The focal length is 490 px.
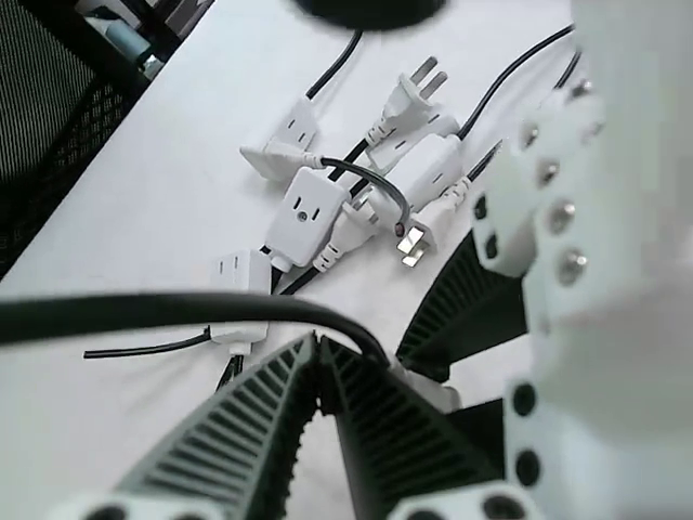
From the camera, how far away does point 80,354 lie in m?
0.285

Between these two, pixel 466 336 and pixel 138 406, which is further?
pixel 138 406

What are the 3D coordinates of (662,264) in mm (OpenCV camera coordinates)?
(35, 1, 54)

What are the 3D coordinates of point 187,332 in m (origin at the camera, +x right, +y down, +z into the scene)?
(-0.078, 0.041, 0.261)

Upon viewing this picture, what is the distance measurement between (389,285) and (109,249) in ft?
0.595

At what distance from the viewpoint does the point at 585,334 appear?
0.062m

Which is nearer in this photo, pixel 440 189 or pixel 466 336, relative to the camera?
pixel 466 336

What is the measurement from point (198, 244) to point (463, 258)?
0.199m

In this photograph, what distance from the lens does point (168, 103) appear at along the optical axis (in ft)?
1.074

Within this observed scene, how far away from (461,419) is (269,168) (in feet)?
0.636

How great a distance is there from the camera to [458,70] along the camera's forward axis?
0.817ft

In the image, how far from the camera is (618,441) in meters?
0.063

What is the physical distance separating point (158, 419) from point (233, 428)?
177mm

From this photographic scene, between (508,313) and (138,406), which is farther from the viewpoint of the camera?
(138,406)

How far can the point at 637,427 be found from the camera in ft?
0.202

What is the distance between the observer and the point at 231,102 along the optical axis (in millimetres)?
305

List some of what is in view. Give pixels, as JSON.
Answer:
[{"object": "black cord", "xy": [164, 312]}]

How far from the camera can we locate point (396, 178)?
22.1 cm
